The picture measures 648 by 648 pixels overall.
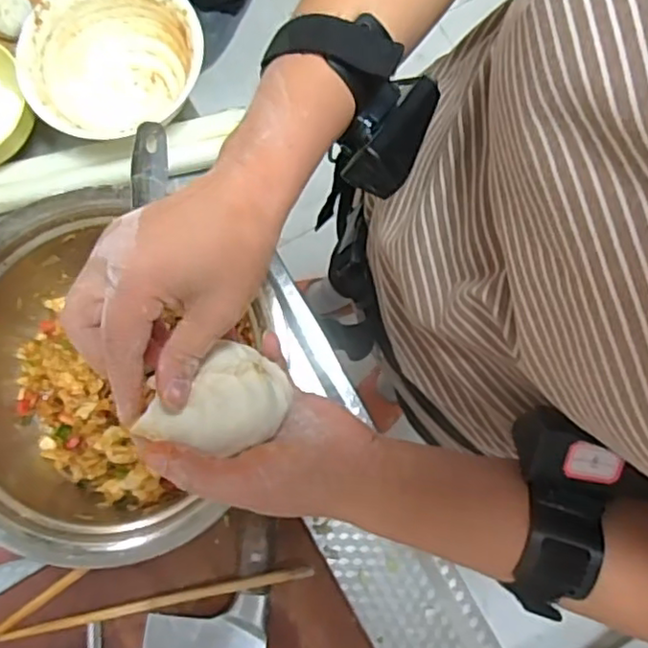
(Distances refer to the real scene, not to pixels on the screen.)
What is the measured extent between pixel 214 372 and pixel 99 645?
0.288m

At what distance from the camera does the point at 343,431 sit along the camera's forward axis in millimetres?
339

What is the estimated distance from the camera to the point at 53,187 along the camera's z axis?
21.19 inches

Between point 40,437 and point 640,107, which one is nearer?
point 640,107

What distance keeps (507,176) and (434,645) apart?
0.383m

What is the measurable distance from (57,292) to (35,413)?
0.100 metres

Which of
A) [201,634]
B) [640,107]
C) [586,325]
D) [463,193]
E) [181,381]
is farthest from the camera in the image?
[201,634]

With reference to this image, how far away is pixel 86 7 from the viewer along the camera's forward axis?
52.7 cm

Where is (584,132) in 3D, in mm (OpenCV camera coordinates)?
(95, -70, 235)

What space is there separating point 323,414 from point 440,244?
0.112 meters

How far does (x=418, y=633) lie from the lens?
508 millimetres

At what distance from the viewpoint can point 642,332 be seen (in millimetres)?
237

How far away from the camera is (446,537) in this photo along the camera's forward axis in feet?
1.085

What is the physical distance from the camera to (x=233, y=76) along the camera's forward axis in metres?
1.491

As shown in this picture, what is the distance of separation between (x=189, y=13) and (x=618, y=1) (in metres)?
0.389

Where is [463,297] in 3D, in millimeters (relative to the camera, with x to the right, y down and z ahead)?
(71, -14, 334)

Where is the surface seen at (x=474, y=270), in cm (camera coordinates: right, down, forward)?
(7.8, -2.8, 34.0)

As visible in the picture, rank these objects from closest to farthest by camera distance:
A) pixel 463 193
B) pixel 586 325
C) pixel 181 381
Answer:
pixel 586 325
pixel 181 381
pixel 463 193

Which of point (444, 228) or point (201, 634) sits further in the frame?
point (201, 634)

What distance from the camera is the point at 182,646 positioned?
18.52 inches

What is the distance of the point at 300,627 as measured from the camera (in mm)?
483

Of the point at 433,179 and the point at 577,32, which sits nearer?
the point at 577,32

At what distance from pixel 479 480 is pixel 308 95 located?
0.211 metres
